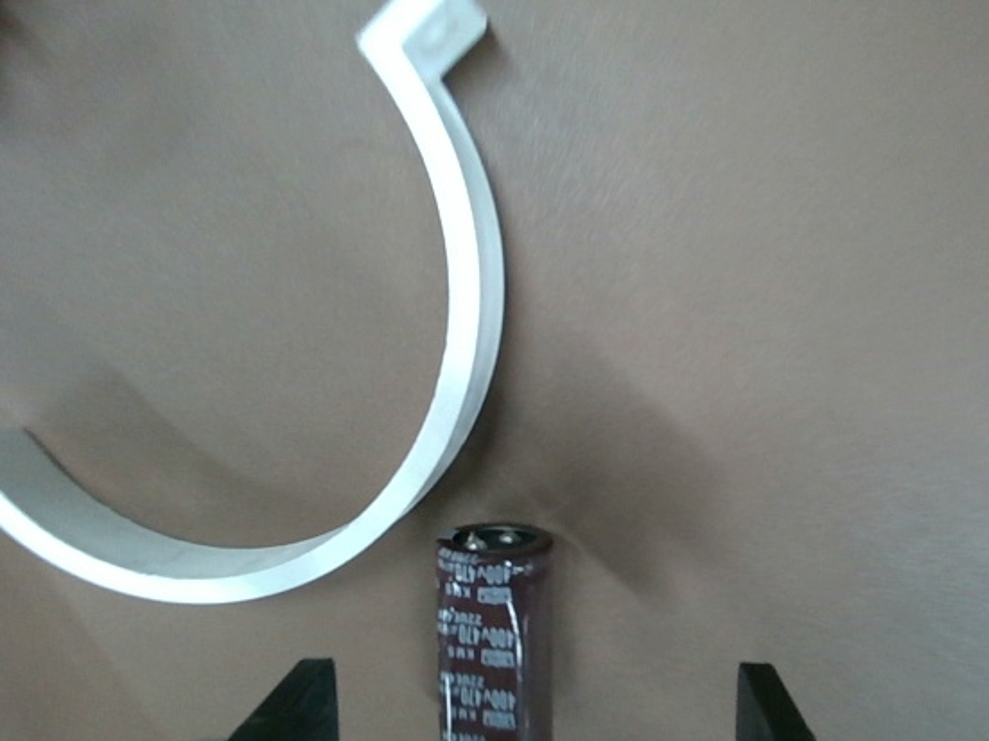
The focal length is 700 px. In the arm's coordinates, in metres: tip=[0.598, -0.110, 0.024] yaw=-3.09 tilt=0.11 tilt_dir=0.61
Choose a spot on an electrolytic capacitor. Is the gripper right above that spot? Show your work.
Electrolytic capacitor: at (492, 564)
Going straight down, the gripper lands at: (542, 682)
Error right in the image ≈ -0.010 m
Error up in the image ≈ 0.033 m
Image right, in the arm's axes = (cos(yaw), sin(yaw)) = (cos(-3.09), sin(-3.09)) = (-0.999, -0.052)
Image up, in the arm's axes = (-sin(yaw), cos(yaw)) = (0.052, -0.999)
Move = error right × image right + error up × image up = -0.010 × (-0.999, -0.052) + 0.033 × (0.052, -0.999) = (0.012, -0.032) m
New position = tip + move = (0.598, -0.110) + (0.012, -0.032) = (0.610, -0.142) m
Distance to move = √(0.012² + (-0.032)²) = 0.034 m
Lined up (within 0.02 m)? 0.034 ≥ 0.02, so no
